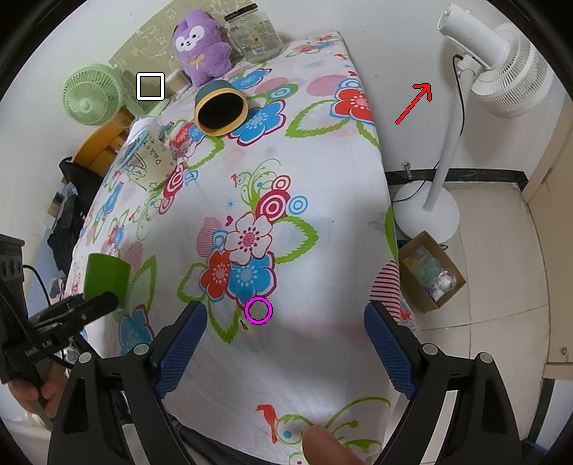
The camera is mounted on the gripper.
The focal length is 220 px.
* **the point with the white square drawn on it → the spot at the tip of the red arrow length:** 0.889 meters.
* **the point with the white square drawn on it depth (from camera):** 0.495 meters.
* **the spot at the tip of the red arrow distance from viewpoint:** 0.423 meters.
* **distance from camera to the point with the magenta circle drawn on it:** 0.144 meters.
